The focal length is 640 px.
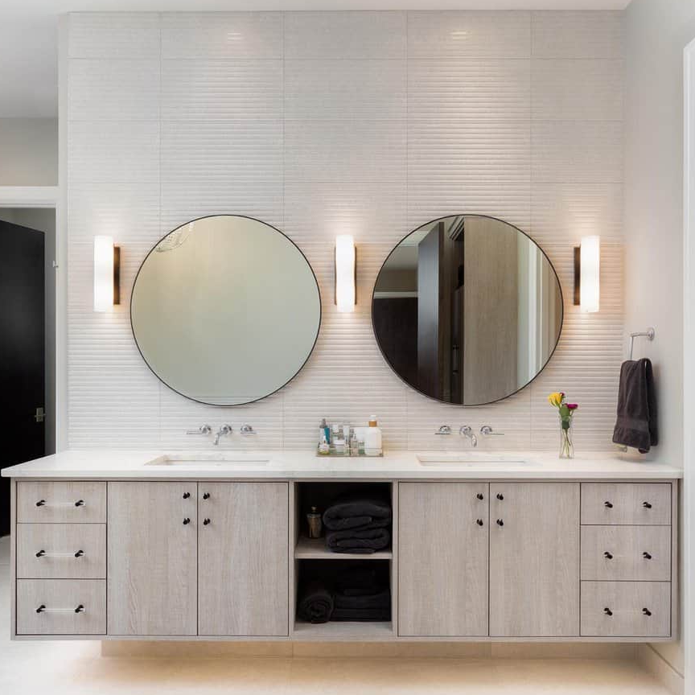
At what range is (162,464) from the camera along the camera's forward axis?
9.02 ft

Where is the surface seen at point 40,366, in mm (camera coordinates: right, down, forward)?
(-2269, 140, 4725)

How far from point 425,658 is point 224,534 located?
1.06m

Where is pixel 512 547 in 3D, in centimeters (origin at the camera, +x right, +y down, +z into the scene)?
(63, 76, 243)

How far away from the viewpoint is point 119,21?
9.68 feet

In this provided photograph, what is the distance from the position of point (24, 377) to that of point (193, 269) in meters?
2.34

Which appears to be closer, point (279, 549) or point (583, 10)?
point (279, 549)

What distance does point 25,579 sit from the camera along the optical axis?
243cm

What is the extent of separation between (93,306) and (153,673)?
161cm

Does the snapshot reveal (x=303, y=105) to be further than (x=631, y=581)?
Yes

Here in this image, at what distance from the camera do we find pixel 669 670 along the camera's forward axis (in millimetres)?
2473

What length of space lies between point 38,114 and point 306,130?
2397 millimetres

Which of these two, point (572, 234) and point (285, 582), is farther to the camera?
point (572, 234)

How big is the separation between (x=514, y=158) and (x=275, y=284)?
1245mm

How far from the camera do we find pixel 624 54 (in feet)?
9.58

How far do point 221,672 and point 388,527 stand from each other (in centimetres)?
94

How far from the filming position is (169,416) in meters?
2.95

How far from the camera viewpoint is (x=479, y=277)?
291 cm

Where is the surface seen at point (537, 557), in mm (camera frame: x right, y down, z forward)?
(728, 805, 2427)

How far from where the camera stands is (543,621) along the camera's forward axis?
7.94 feet

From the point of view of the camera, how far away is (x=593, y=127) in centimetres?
292
